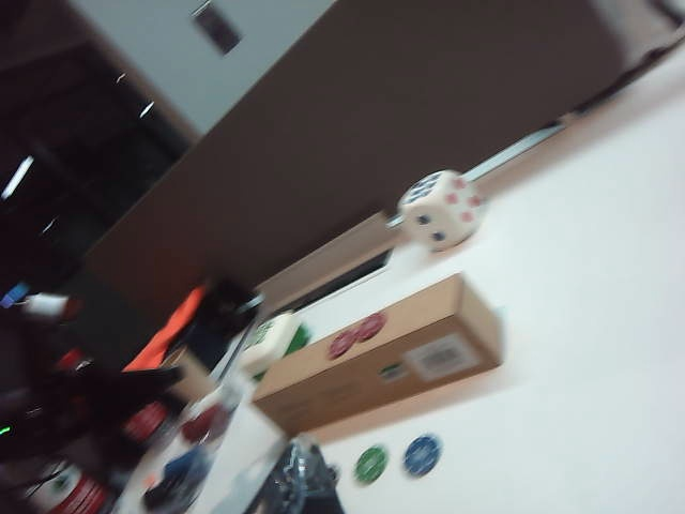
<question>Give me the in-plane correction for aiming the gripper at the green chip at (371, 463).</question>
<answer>Roughly 0.026 m right and 0.314 m down.</answer>
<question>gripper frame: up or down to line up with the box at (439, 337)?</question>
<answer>Move down.</answer>
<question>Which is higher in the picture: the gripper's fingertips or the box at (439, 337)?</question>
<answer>In the picture, the box at (439, 337) appears higher than the gripper's fingertips.</answer>
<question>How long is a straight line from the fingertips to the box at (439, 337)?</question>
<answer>roughly 0.349 m</answer>
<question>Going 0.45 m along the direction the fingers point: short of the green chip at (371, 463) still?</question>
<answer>No</answer>
